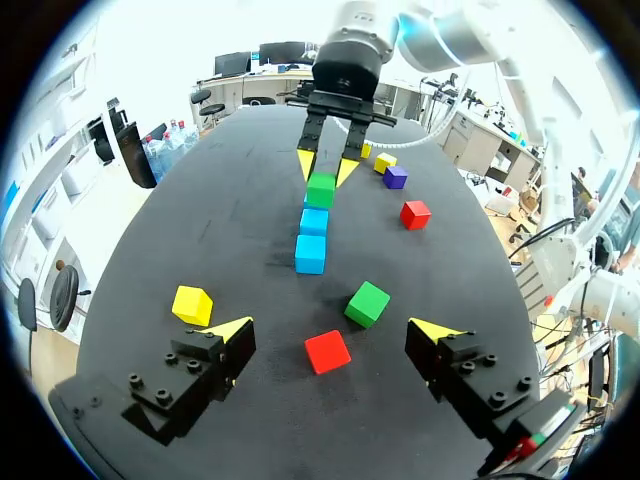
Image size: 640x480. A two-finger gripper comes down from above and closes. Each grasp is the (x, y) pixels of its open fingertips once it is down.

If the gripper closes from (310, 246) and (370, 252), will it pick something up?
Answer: No

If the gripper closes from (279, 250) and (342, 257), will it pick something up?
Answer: Yes

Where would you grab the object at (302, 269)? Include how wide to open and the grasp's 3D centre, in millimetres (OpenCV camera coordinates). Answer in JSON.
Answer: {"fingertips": [[287, 258], [332, 260]], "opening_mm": 51, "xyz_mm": [-22, 17, 234]}

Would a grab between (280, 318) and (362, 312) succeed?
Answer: No

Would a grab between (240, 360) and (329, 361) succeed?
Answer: No

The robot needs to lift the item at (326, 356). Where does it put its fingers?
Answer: [[297, 365], [351, 345]]

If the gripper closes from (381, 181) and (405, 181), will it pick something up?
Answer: Yes

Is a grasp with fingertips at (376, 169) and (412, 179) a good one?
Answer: No

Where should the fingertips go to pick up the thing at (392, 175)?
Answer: [[376, 182], [410, 181]]

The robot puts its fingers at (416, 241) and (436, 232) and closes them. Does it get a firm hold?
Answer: No

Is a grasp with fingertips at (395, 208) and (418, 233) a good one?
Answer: Yes

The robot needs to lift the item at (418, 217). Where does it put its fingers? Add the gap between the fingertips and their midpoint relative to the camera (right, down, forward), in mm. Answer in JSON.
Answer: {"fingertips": [[386, 211], [437, 228]], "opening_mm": 83, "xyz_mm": [123, -37, 294]}

